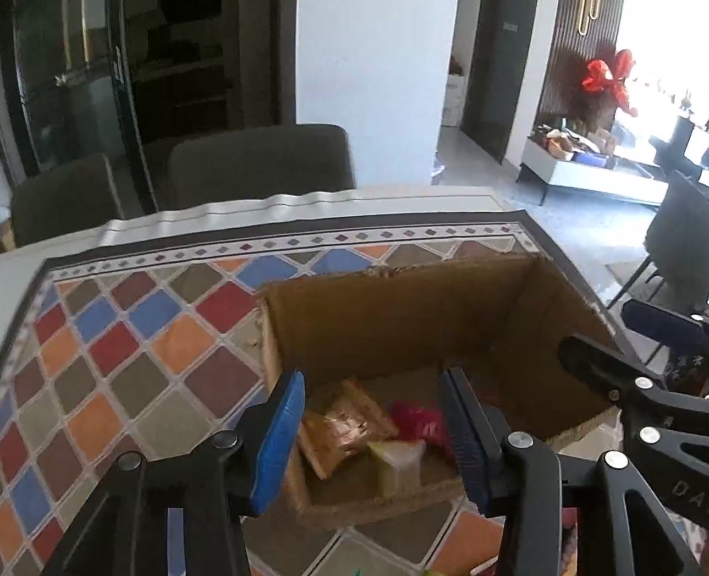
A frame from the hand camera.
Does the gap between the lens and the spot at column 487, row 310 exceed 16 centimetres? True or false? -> True
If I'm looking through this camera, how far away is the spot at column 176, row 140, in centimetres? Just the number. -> 271.0
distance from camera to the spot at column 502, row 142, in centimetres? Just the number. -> 261.4
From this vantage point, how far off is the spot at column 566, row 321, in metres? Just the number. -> 0.236
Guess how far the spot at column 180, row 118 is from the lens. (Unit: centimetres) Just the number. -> 259.9
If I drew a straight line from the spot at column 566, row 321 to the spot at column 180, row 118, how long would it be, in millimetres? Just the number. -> 3400
